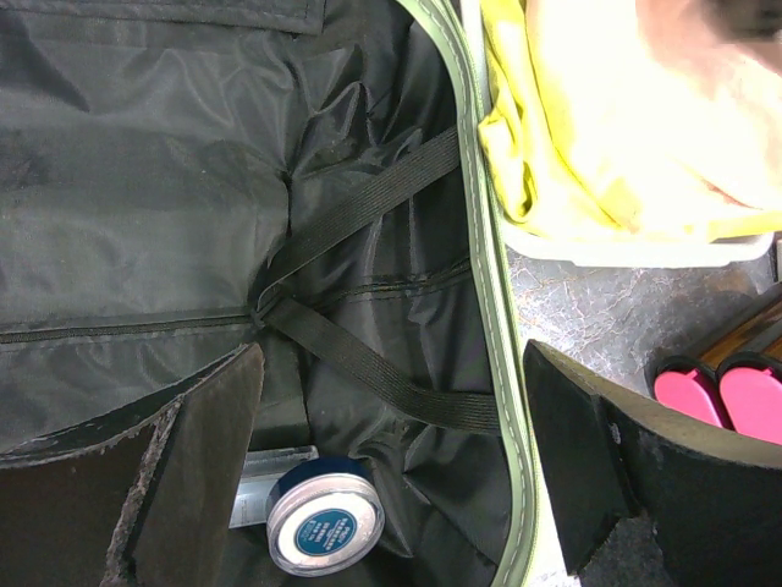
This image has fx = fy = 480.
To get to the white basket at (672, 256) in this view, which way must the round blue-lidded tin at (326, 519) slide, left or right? right
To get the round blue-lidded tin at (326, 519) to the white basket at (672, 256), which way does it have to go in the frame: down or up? up
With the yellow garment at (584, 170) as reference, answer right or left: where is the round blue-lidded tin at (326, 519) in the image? left
